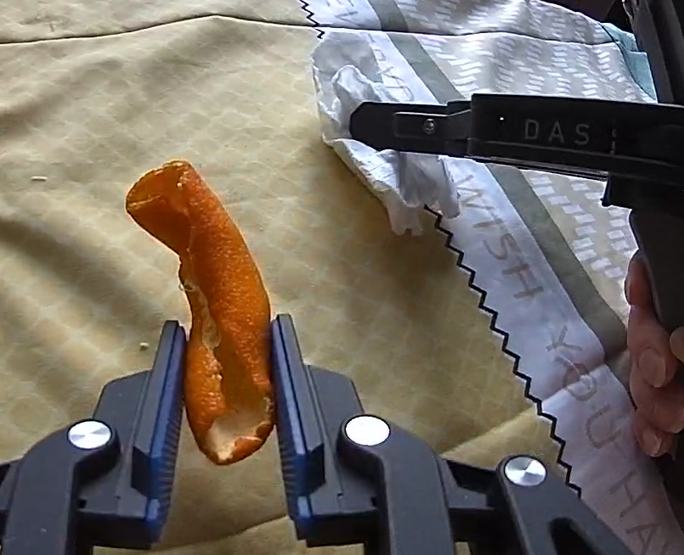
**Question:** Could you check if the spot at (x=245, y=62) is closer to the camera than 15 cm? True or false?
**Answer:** false

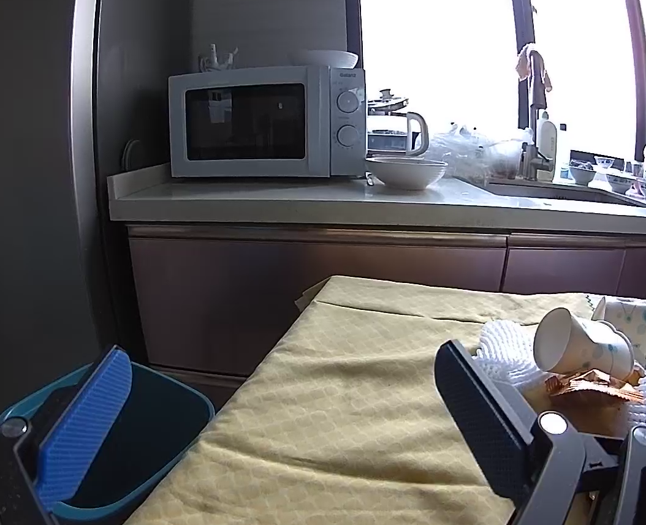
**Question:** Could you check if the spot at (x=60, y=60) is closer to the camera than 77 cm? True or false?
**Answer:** true

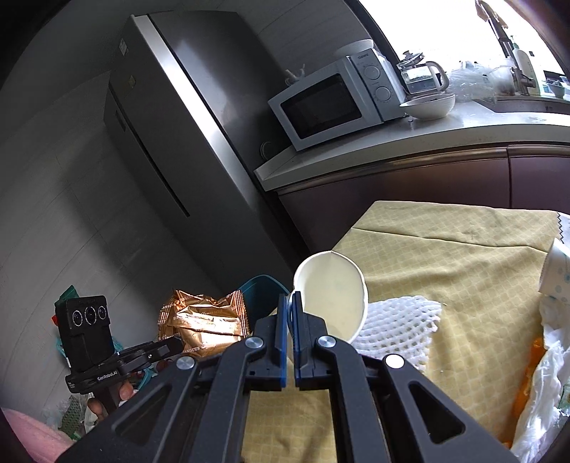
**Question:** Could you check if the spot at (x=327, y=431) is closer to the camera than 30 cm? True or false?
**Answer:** true

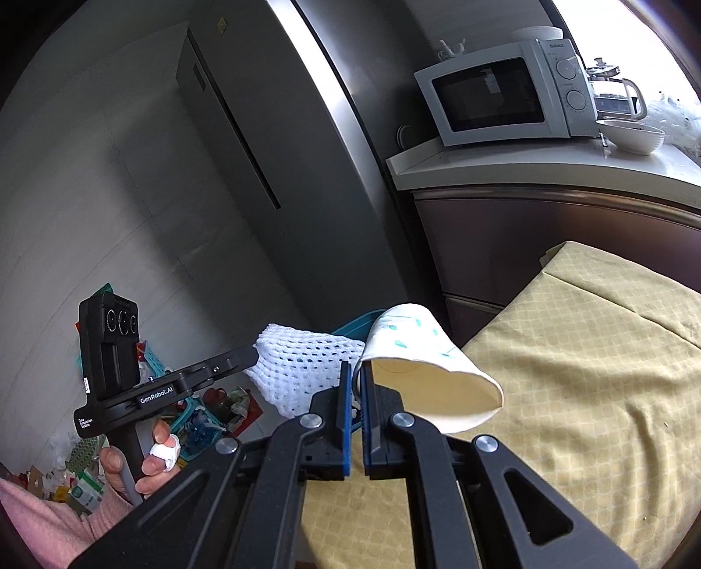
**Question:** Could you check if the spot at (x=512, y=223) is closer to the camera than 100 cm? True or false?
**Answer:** true

